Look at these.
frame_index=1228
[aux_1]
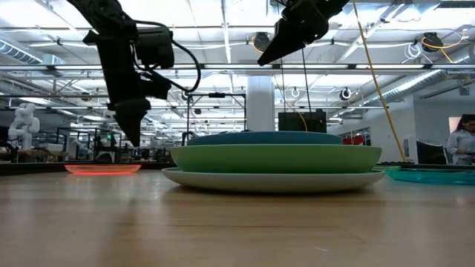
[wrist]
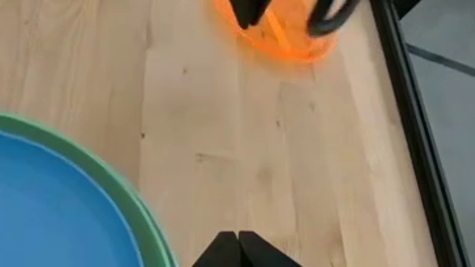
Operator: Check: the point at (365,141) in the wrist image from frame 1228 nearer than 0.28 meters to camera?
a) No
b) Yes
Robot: a) No
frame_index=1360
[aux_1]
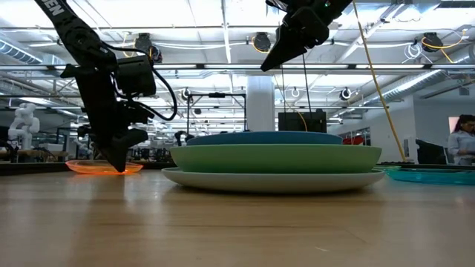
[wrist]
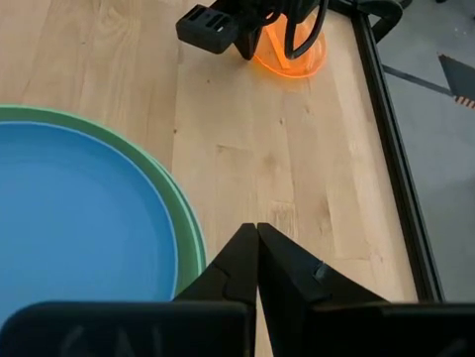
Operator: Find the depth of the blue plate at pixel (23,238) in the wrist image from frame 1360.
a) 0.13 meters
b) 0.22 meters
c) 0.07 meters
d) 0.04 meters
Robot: b) 0.22 meters
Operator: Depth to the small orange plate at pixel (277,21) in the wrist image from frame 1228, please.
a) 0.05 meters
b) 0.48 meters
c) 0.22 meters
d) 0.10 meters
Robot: b) 0.48 meters
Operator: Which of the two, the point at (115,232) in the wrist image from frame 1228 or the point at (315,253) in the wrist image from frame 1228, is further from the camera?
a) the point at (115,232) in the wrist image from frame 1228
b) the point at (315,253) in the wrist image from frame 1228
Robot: b) the point at (315,253) in the wrist image from frame 1228
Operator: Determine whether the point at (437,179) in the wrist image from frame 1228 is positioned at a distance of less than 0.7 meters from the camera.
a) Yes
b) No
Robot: a) Yes
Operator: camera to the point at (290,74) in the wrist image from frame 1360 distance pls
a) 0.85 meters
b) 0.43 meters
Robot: b) 0.43 meters
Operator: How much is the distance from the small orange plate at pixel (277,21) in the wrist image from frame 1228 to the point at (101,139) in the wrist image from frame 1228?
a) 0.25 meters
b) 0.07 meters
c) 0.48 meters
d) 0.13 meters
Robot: a) 0.25 meters
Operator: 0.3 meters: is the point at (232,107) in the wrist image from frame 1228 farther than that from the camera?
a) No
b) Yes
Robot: b) Yes
